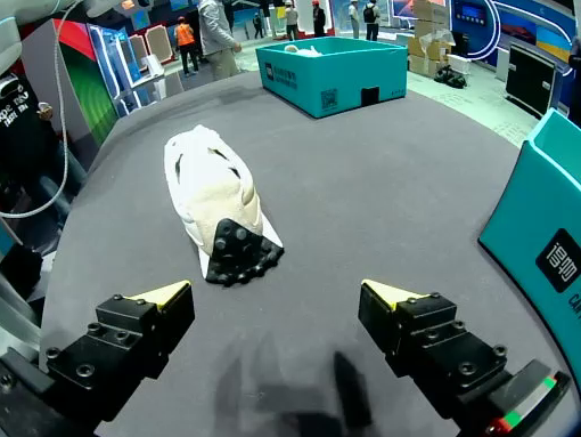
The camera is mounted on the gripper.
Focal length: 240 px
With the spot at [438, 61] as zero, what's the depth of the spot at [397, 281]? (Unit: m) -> About -2.563 m
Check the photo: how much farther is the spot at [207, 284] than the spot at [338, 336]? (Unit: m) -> About 0.051 m
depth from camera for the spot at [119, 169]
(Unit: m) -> About 0.464 m
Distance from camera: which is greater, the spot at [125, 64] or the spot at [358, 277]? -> The spot at [125, 64]
